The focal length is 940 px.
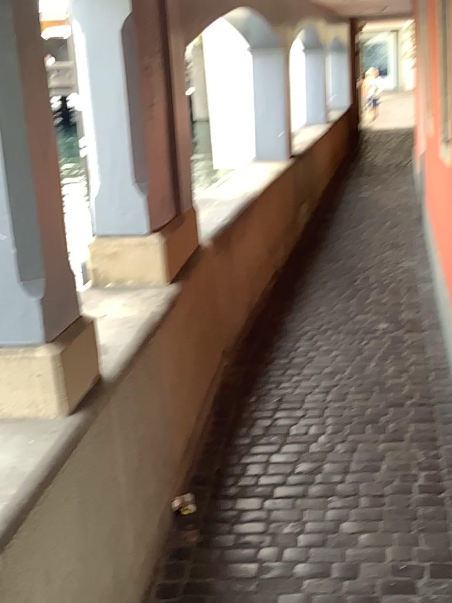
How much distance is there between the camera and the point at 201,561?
2920mm

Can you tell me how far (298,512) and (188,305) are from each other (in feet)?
3.28

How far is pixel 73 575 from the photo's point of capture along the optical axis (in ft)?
6.94

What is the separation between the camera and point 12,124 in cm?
218

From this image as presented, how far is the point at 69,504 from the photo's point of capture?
212cm

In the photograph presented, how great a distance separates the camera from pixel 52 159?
2343 millimetres

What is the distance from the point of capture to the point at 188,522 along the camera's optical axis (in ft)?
10.5

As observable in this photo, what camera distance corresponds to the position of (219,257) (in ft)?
14.7

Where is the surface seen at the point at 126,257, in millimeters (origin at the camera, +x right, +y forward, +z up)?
(-369, 3535, 164)

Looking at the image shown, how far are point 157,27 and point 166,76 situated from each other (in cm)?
18

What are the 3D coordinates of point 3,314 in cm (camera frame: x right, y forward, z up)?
(-53, 226, -3)

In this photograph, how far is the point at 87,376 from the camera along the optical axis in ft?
8.18

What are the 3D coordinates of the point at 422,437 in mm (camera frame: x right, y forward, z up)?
(787, 3711, -547)

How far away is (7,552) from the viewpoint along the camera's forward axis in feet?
5.71
